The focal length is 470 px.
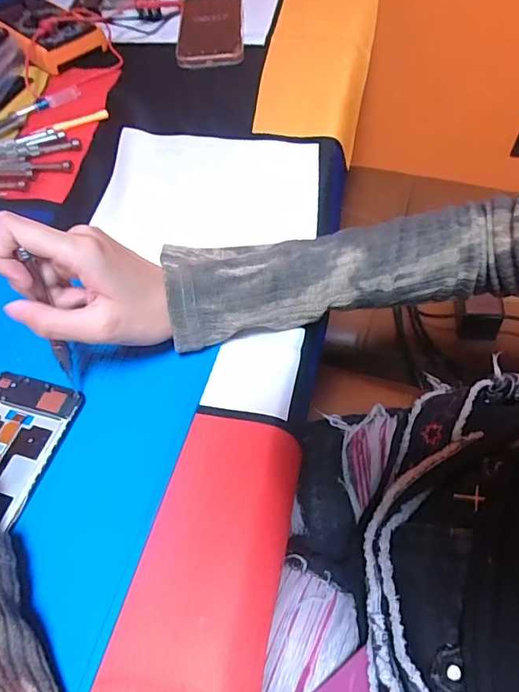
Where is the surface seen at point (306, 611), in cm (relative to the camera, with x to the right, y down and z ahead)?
(3.9, 21.9, 38.8)

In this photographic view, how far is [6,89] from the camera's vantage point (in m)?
0.57

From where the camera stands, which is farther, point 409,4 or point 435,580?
point 409,4

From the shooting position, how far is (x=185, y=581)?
25.6 centimetres

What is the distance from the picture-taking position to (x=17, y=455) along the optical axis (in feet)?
1.00

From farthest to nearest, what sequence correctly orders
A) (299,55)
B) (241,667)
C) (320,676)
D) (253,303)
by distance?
(299,55) → (320,676) → (253,303) → (241,667)

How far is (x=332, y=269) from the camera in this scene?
332 millimetres

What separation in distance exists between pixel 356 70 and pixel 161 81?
0.840 feet

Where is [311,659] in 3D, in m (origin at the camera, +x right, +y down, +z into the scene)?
(0.041, 0.245, 0.367)

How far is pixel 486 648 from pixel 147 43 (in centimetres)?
72.6

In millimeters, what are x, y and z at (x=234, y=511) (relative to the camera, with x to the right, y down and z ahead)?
(-14, 98, 280)

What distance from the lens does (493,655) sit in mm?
284

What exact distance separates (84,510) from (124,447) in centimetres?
4.5

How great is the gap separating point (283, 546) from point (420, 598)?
122 mm

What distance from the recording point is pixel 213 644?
24.0 cm

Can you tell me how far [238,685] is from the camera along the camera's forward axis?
0.23 meters

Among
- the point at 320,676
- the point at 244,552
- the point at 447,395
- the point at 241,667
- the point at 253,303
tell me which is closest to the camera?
the point at 241,667

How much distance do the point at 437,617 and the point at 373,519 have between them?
0.239ft

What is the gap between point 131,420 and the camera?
0.32 meters

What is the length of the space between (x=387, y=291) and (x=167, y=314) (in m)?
0.16

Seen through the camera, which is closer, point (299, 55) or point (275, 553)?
point (275, 553)

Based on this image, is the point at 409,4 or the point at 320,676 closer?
the point at 320,676

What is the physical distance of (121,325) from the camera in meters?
0.28
